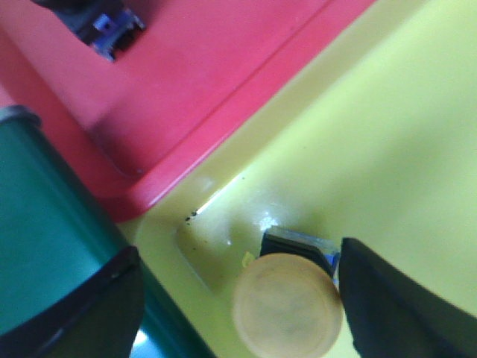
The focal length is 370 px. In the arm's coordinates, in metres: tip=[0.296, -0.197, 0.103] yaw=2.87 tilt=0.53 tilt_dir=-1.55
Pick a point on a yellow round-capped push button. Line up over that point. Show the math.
Yellow round-capped push button: at (288, 304)
Spot straight below the gripper: (246, 270)
Gap right in the picture ≈ 0.013 m
Gap up in the picture ≈ -0.010 m
Picture right, in the arm's axes = (cos(yaw), sin(yaw)) = (cos(2.87), sin(2.87)) = (-0.963, 0.268)
Picture up, in the arm's axes = (-sin(yaw), cos(yaw)) = (-0.268, -0.963)
Move = gap right × picture right + gap up × picture up = 0.013 × (-0.963, 0.268) + (-0.010) × (-0.268, -0.963) = (-0.010, 0.013) m
Goal = tip + move = (0.296, -0.197) + (-0.010, 0.013) = (0.286, -0.184) m
Length of the move = √((-0.010)² + 0.013²) = 0.016 m
Lined up before moving (within 0.02 m)? 0.016 < 0.02, so yes
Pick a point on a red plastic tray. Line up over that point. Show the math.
Red plastic tray: at (216, 82)
Spot straight below the gripper: (246, 270)
Gap right in the picture ≈ -0.027 m
Gap up in the picture ≈ 0.095 m
Picture right, in the arm's axes = (cos(yaw), sin(yaw)) = (cos(2.87), sin(2.87)) = (-0.963, 0.268)
Picture up, in the arm's axes = (-sin(yaw), cos(yaw)) = (-0.268, -0.963)
Move = gap right × picture right + gap up × picture up = -0.027 × (-0.963, 0.268) + 0.095 × (-0.268, -0.963) = (0.001, -0.099) m
Goal = tip + move = (0.296, -0.197) + (0.001, -0.099) = (0.297, -0.296) m
Length of the move = √(0.001² + (-0.099)²) = 0.099 m
Lined up before moving (within 0.02 m)? 0.099 ≥ 0.02, so no
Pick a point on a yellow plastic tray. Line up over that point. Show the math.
Yellow plastic tray: at (395, 142)
Spot straight below the gripper: (246, 270)
Gap right in the picture ≈ 0.067 m
Gap up in the picture ≈ 0.056 m
Picture right, in the arm's axes = (cos(yaw), sin(yaw)) = (cos(2.87), sin(2.87)) = (-0.963, 0.268)
Picture up, in the arm's axes = (-sin(yaw), cos(yaw)) = (-0.268, -0.963)
Move = gap right × picture right + gap up × picture up = 0.067 × (-0.963, 0.268) + 0.056 × (-0.268, -0.963) = (-0.080, -0.036) m
Goal = tip + move = (0.296, -0.197) + (-0.080, -0.036) = (0.216, -0.233) m
Length of the move = √((-0.080)² + (-0.036)²) = 0.088 m
Lined up before moving (within 0.02 m)? 0.088 ≥ 0.02, so no
